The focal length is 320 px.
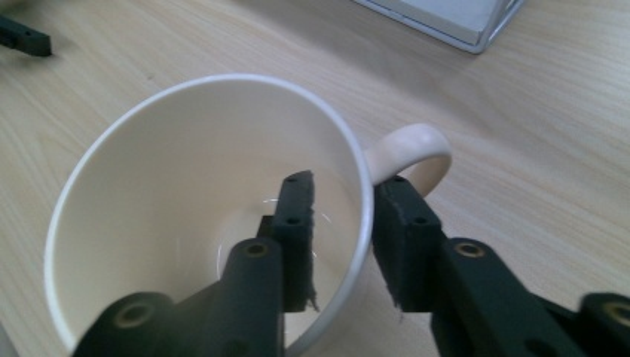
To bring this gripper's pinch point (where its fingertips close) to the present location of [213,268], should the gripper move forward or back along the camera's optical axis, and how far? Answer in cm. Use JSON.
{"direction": "forward", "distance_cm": 4.8}

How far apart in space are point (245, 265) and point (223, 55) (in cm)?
19.9

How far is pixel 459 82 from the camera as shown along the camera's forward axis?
0.192 metres

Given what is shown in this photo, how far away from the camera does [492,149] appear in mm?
173

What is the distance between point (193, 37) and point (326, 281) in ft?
0.653

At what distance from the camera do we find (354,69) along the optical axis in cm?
20.7

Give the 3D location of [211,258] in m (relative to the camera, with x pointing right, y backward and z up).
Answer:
(-0.051, -0.161, -0.040)

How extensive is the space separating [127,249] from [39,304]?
124mm

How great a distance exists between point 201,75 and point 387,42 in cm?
12.8

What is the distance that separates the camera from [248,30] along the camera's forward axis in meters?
0.233

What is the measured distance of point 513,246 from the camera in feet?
0.501

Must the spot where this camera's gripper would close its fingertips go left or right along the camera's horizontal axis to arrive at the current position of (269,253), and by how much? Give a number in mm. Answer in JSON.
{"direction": "left", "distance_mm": 18}

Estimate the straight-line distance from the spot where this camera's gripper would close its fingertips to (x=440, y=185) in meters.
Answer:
0.081

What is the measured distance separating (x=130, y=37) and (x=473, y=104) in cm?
25.1

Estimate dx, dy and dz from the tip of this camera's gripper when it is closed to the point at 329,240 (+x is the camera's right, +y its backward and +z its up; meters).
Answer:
(-0.001, -0.051, -0.025)

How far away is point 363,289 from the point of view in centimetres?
15.2

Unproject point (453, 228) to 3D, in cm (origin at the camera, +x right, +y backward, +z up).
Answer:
(6.9, -16.0, -2.5)

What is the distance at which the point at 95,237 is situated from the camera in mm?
89

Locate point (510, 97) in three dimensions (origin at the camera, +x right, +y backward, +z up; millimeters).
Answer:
(112, -184, 46)

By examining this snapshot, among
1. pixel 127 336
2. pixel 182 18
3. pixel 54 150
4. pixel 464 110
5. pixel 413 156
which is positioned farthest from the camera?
pixel 182 18

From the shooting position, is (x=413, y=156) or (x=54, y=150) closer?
(x=413, y=156)

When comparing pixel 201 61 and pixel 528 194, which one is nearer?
pixel 528 194

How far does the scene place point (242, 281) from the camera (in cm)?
6.0

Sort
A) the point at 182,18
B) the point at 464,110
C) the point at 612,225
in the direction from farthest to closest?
1. the point at 182,18
2. the point at 464,110
3. the point at 612,225

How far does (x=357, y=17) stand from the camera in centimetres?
22.4

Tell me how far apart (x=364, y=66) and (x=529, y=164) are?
110mm
